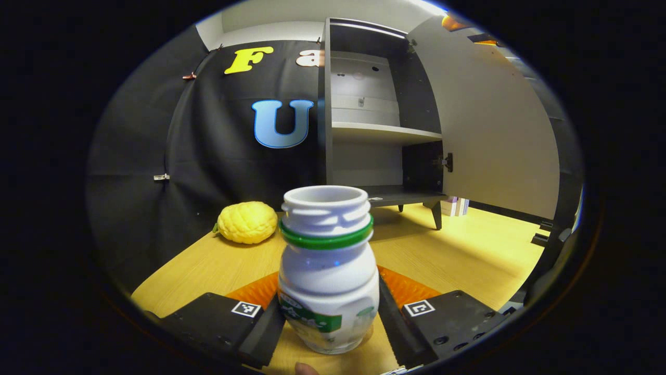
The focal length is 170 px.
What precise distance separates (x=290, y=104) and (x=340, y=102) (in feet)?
0.929

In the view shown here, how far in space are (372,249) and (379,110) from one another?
0.636 metres

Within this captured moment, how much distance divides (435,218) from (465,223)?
0.187 meters

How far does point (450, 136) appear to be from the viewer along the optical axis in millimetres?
365

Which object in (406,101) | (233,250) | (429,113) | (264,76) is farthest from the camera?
(264,76)

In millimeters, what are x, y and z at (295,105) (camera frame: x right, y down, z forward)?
(-185, -488, 734)

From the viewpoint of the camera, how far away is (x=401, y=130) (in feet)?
1.228

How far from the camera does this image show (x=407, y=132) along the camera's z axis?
0.377 meters

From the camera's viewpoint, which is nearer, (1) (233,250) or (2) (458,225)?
(1) (233,250)

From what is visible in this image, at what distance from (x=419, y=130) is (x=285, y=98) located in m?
0.684

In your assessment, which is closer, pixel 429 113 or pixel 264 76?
pixel 429 113

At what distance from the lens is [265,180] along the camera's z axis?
761 mm

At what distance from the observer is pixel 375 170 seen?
2.136ft

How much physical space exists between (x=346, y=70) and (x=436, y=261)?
905 millimetres

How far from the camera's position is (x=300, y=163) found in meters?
0.780

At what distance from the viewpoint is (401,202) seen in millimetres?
413

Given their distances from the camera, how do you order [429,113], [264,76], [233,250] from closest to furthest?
[233,250]
[429,113]
[264,76]

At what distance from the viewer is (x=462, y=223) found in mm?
473

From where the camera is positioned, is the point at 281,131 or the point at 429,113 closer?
the point at 429,113

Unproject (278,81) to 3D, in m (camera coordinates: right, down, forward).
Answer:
(-0.295, -0.677, 0.699)

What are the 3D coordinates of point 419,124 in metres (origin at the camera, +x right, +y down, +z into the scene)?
(0.330, -0.281, 0.521)

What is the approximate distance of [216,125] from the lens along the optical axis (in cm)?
65.0

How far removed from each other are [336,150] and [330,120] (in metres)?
0.269
